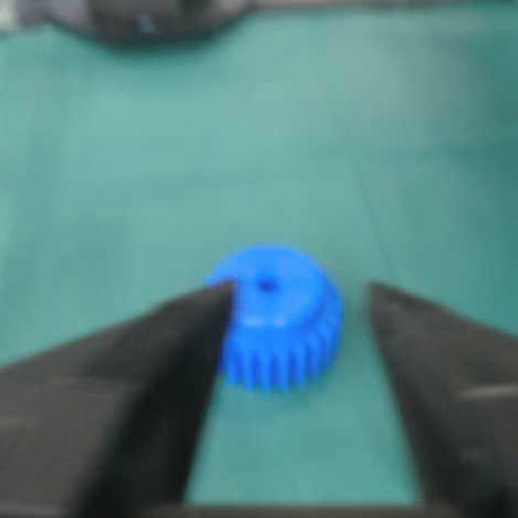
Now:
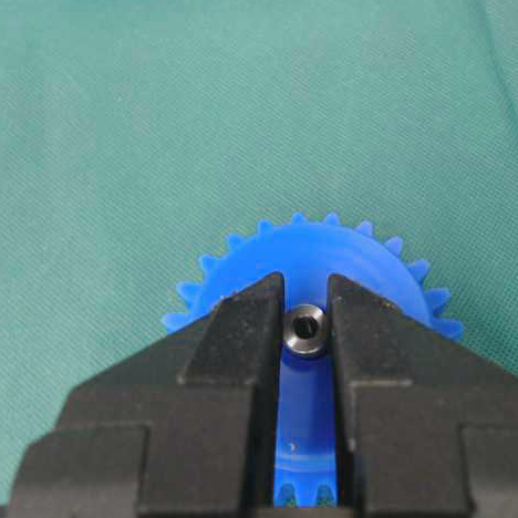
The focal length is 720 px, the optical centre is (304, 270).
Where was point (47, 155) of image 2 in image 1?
[135, 242]
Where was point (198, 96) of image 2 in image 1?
[215, 218]
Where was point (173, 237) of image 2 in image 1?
[201, 277]
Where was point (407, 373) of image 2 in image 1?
on the gripper
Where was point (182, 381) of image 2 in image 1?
on the gripper
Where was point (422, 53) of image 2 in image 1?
[332, 202]
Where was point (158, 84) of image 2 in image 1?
[195, 213]
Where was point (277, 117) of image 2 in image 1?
[256, 228]
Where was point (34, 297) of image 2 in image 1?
[128, 301]
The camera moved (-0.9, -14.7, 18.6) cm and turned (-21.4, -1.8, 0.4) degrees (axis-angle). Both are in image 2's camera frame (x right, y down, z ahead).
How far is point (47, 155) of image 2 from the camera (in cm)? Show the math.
Match in image 1: (135, 242)
Lens distortion: small
Corrected for the turn = (135, 242) rotated by (21.4, 1.8, -0.4) degrees = (144, -42)
Shift in y = -42 − 155 = -197 px
Pixels from centre = -42 − 270 = -312 px
Depth = (focal length × move down − pixels from centre × move ahead) ÷ shift = (720 × (-14.7) − (-312) × 18.6) ÷ (-197) = (-10584 − (-5803.2)) ÷ (-197) = -4780.8 ÷ (-197) = 24.3 cm
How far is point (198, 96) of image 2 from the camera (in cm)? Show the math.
Match in image 1: (215, 218)
Lens distortion: small
Corrected for the turn = (215, 218) rotated by (21.4, 1.8, -0.4) degrees = (229, -73)
Shift in y = -73 − 96 = -169 px
Pixels from centre = -73 − 270 = -343 px
Depth = (focal length × move down − pixels from centre × move ahead) ÷ shift = (720 × (-14.7) − (-343) × 18.6) ÷ (-169) = (-10584 − (-6379.8)) ÷ (-169) = -4204.2 ÷ (-169) = 24.9 cm
